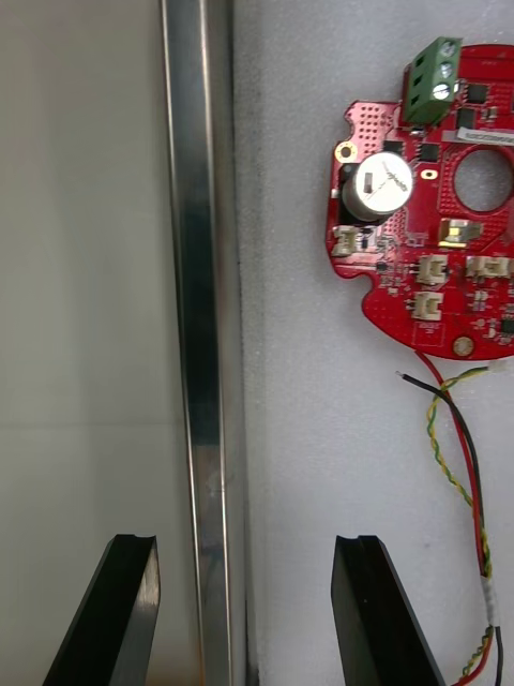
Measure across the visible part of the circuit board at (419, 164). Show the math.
Real size ≈ 8.2 cm
Edges: (419, 54), (419, 351)
Size in pixels = 351 − 54 = 297 px
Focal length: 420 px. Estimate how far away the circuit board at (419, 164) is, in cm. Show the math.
Depth = focal length × real size / size in pixels = 420 × 8.2 / 297 = 11.6 cm
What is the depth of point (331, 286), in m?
0.139
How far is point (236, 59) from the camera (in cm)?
12.0
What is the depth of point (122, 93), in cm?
12.6
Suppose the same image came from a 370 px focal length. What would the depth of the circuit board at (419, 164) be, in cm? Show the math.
Depth = focal length × real size / size in pixels = 370 × 8.2 / 297 = 10.2 cm
